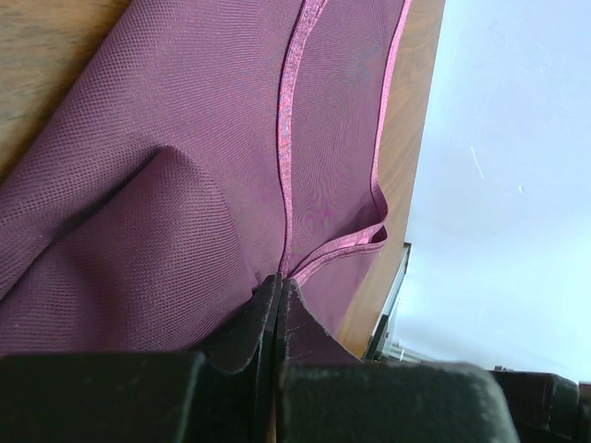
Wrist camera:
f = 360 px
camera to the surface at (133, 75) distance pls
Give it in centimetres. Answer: 7 centimetres
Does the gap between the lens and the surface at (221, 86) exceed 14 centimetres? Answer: no
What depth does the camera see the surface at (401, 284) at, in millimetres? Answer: 749 millimetres
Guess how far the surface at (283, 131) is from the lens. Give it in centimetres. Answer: 14 centimetres
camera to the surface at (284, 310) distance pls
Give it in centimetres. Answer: 10 centimetres
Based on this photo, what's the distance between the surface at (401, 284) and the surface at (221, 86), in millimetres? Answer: 706 millimetres
